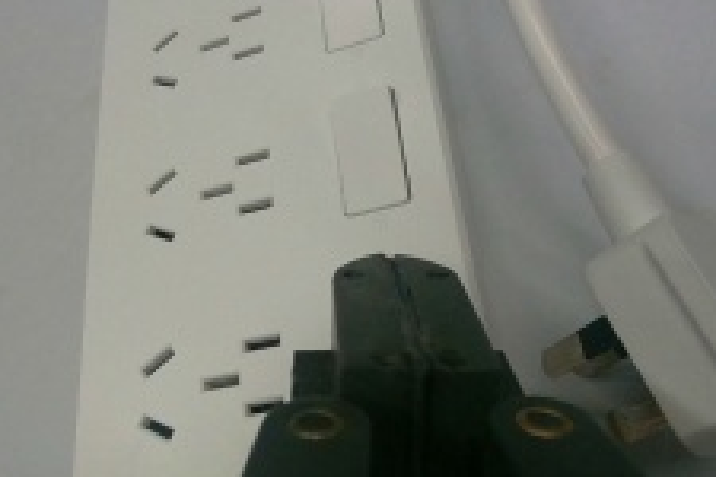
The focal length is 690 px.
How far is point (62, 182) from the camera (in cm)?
20.7
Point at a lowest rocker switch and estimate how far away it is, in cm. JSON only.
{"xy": [370, 147], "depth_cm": 14.5}
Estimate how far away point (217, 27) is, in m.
0.175
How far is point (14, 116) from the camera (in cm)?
22.7
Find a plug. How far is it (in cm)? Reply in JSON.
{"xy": [701, 348], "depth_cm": 10.0}
